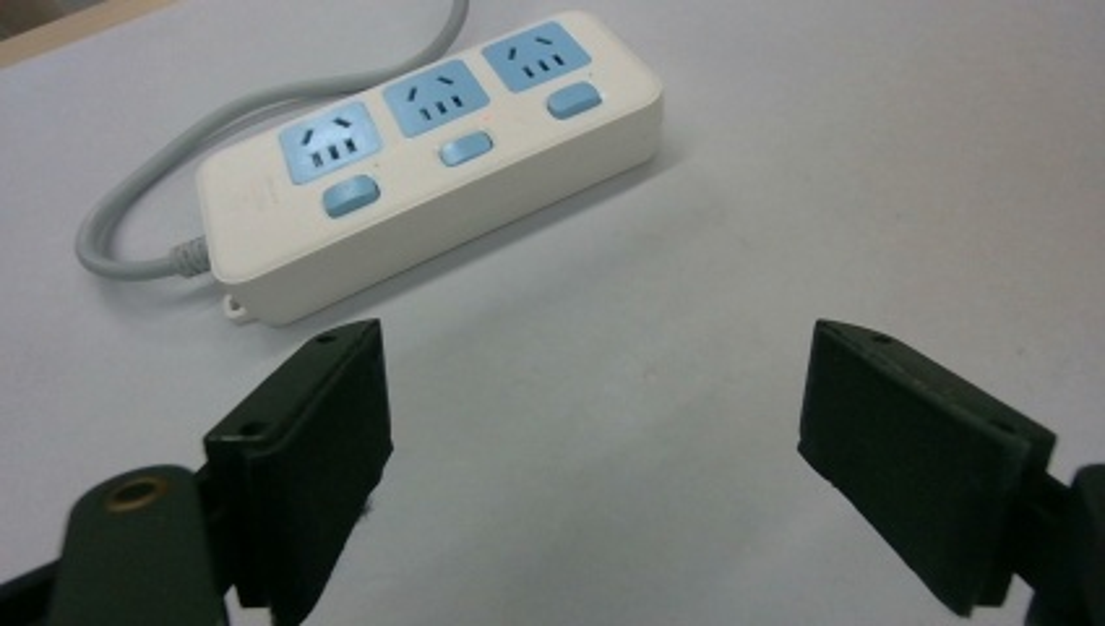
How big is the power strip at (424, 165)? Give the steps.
Physical span ≈ 16.5 cm
Opposite edges: (210, 255), (650, 72)
Span in pixels = √((650 - 210)² + (255 - 72)²) = 477 px
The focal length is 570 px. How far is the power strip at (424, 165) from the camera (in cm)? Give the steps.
Depth = focal length · physical span / span in pixels = 570 · 16.5 / 477 = 19.7 cm
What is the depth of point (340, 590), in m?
0.16
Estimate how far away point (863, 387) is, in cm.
8.3
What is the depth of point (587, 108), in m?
0.20
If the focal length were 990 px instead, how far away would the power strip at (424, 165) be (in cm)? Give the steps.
Depth = focal length · physical span / span in pixels = 990 · 16.5 / 477 = 34.2 cm
